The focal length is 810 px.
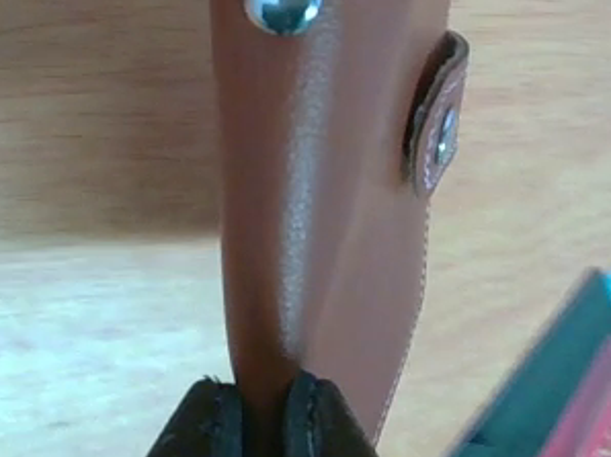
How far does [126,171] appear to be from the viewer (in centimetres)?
15.4

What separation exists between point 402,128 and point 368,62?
0.020 m

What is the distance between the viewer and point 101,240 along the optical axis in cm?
15.6

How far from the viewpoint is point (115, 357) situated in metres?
0.167

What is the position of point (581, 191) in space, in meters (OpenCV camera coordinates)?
(0.085, -0.012, 0.252)

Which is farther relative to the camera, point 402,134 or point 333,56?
point 402,134

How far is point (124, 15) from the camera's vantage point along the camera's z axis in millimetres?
144

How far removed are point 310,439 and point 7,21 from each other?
0.091 meters

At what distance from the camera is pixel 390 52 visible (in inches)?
3.40

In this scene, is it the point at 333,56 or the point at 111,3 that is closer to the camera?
the point at 333,56

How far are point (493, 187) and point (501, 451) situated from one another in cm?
9.1

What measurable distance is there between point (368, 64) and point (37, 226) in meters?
0.088

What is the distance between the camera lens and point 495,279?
23.9 cm

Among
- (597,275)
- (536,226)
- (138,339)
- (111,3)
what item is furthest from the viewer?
(597,275)

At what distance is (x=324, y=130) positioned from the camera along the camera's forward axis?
0.259ft

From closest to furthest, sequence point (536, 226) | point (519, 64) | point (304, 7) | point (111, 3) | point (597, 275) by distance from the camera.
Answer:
point (304, 7), point (111, 3), point (519, 64), point (536, 226), point (597, 275)

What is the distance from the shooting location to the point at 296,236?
0.082 metres

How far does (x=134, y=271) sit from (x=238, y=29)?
0.328ft

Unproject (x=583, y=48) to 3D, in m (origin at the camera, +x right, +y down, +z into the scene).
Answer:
(0.080, -0.052, 0.232)

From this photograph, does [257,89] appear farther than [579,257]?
No

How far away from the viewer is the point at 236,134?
7.6 centimetres

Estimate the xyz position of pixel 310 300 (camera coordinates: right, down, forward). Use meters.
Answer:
(0.000, 0.007, 0.087)
